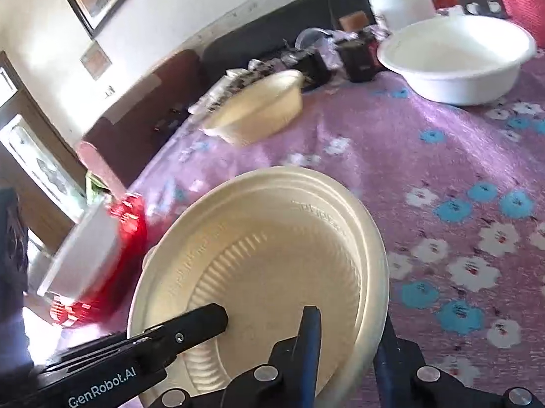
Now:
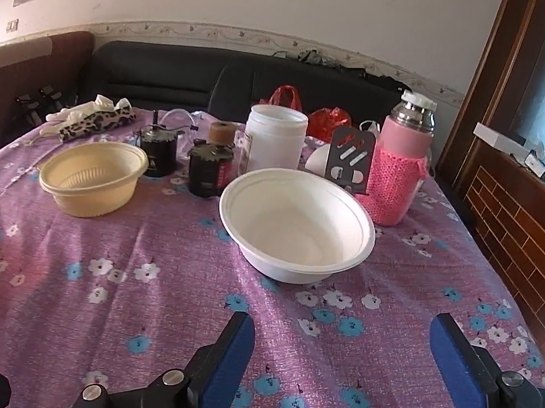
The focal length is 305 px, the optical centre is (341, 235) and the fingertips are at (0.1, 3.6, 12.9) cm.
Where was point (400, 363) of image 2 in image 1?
out of view
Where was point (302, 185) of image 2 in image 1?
[447, 26]
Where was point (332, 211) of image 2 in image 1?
[486, 37]
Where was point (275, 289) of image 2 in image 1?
[464, 111]
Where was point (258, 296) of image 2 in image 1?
[449, 120]
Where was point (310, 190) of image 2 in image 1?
[457, 27]
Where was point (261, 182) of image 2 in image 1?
[410, 39]
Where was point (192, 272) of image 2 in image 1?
[380, 129]
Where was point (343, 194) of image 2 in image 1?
[487, 18]
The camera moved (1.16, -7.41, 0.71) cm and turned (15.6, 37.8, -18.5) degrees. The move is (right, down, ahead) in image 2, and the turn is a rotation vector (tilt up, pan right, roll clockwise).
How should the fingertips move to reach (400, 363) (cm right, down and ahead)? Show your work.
In image 1: out of view, so can't triangulate
Depth by eye ≈ 25.3 cm
Right of the camera ≈ 5.3 cm
Down from the camera ≈ 11.5 cm
From the fingertips = (right, down, depth) − fingertips = (5.3, 11.5, 25.3) − (0.1, 3.6, 12.9) = (5.2, 7.9, 12.4) cm
Between the fingers? no
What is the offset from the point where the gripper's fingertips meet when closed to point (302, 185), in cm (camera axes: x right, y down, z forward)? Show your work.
In image 1: (447, 26)
Lens distortion: too large to triangulate
Depth by eye ≈ 34.6 cm
Right of the camera = (x − centre x) × depth ÷ focal length = (302 − 341) × 34.6 ÷ 305 = -4.4 cm
Down from the camera = (y − centre y) × depth ÷ focal length = (185 − 235) × 34.6 ÷ 305 = -5.7 cm
From the fingertips = (right, down, depth) − fingertips = (-4.4, -5.7, 34.6) − (0.1, 3.6, 12.9) = (-4.5, -9.3, 21.7) cm
Between the fingers? no
